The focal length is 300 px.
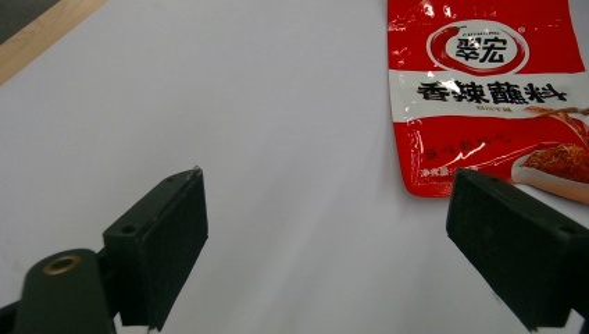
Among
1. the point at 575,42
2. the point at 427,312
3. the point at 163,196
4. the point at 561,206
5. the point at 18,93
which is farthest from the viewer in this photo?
the point at 18,93

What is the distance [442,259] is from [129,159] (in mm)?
248

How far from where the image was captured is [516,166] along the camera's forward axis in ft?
0.664

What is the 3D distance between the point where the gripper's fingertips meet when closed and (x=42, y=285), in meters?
0.082

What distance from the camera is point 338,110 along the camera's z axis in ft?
0.830

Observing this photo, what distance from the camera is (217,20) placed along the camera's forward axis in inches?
12.14

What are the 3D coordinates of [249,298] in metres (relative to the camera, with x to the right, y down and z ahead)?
(-0.030, 0.086, 0.197)

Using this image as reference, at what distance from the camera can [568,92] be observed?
23.9cm

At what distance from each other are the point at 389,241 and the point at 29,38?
0.440 metres

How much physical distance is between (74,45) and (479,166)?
387mm

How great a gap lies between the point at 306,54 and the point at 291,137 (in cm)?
8.9

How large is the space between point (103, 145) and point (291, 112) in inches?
6.35

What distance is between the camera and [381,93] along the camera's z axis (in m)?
0.257

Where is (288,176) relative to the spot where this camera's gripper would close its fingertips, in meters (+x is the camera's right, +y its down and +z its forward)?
(-0.015, -0.001, 0.118)

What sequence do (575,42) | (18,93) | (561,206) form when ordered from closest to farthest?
(561,206), (575,42), (18,93)

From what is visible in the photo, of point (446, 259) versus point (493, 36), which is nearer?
point (446, 259)

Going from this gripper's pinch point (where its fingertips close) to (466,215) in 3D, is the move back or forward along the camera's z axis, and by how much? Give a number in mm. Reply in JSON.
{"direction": "back", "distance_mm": 24}

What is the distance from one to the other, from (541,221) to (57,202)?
294mm

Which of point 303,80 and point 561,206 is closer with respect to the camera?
point 561,206

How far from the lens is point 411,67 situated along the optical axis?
26.5cm

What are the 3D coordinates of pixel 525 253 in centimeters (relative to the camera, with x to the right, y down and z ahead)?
(5.4, 2.0, 7.0)

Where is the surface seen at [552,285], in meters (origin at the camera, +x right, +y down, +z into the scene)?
(0.056, 0.026, 0.065)

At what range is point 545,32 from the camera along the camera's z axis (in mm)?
265

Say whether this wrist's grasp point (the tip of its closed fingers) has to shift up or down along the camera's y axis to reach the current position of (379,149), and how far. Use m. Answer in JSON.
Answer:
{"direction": "up", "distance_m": 0.021}

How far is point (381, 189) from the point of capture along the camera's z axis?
222 mm

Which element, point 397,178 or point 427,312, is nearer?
point 427,312

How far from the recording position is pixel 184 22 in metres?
0.310
